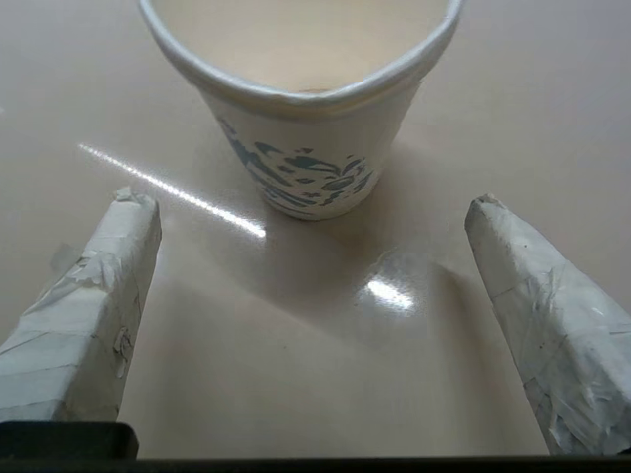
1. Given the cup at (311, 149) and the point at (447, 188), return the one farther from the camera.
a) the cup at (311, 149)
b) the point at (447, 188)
b) the point at (447, 188)
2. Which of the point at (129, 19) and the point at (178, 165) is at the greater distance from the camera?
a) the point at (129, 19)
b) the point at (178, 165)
a) the point at (129, 19)
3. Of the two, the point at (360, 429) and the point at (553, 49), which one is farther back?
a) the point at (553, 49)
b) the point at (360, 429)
a) the point at (553, 49)
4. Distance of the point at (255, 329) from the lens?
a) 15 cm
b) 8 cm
a) 15 cm
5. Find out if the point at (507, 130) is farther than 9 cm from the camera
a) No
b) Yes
b) Yes
